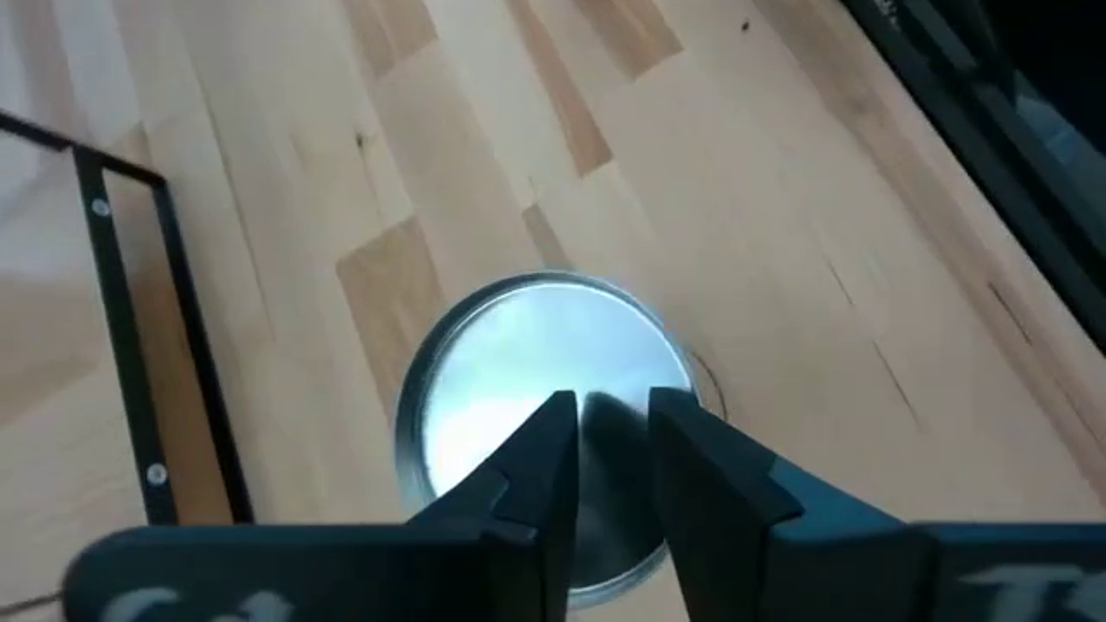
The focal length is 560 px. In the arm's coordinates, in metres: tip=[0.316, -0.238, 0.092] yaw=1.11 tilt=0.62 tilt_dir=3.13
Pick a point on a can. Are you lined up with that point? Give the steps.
Can: pixel (510, 372)
Going straight down, the gripper lands at: (610, 414)
Error right in the image ≈ -0.021 m
Error up in the image ≈ 0.009 m
Image right, in the arm's axes = (cos(yaw), sin(yaw)) = (cos(1.11), sin(1.11)) = (0.445, 0.896)
Image up, in the arm's axes = (-sin(yaw), cos(yaw)) = (-0.896, 0.445)
Move = error right · image right + error up · image up = -0.021 · (0.445, 0.896) + 0.009 · (-0.896, 0.445) = (-0.017, -0.015) m
Goal = tip + move = (0.316, -0.238) + (-0.017, -0.015) = (0.299, -0.253) m
Length of the move = √((-0.017)² + (-0.015)²) = 0.023 m
Lined up (within 0.02 m)? 0.023 ≥ 0.02, so no
